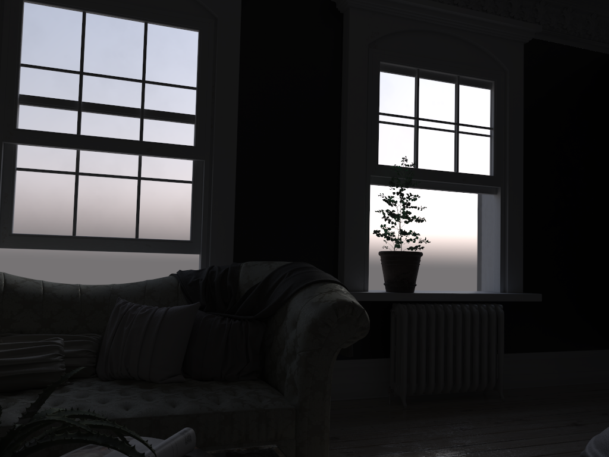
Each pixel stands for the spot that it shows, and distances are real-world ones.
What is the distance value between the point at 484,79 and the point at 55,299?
4.11m

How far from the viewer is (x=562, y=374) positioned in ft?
17.1

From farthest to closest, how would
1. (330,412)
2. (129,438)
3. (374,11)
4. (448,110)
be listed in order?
(448,110), (374,11), (330,412), (129,438)

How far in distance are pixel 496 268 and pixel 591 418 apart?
1.49 meters

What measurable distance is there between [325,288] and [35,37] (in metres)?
2.72

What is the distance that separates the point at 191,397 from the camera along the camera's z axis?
265cm

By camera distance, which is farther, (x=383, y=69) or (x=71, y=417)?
(x=383, y=69)

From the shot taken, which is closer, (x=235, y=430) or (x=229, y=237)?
(x=235, y=430)

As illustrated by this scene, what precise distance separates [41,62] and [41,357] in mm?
2162

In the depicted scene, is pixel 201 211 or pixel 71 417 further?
pixel 201 211

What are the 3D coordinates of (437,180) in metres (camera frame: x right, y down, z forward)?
(1.19, -0.53, 4.73)

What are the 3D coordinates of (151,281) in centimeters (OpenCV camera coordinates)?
(-100, 28, 345)

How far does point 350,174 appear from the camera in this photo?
4.41 meters

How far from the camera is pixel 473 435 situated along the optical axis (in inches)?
139

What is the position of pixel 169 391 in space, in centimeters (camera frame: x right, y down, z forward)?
(-70, 79, 275)

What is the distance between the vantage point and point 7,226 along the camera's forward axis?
3.61 metres

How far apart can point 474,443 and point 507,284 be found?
1.92 m

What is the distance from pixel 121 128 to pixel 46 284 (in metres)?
1.29

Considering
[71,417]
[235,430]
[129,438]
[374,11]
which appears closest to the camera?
[71,417]

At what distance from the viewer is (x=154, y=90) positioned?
3953 millimetres

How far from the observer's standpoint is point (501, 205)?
4.95 metres

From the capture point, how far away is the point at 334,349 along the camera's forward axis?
2639mm

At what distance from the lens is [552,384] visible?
203 inches
